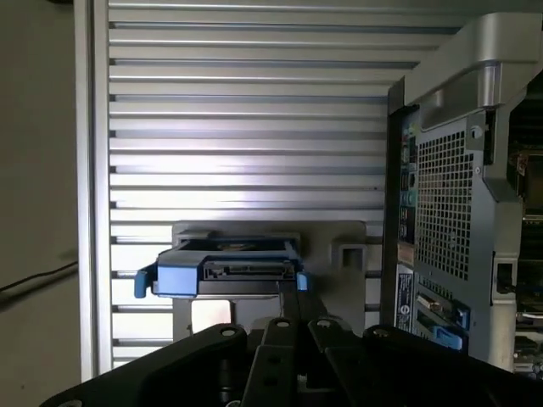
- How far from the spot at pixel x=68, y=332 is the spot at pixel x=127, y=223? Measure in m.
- 1.054 meters
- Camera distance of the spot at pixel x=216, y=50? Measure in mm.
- 371 millimeters
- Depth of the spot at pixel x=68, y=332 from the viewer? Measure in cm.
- 116.8 centimeters
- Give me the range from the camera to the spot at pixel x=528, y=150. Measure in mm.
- 359 millimeters
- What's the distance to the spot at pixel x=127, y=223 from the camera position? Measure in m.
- 0.378 meters
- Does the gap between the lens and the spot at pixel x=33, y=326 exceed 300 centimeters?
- no
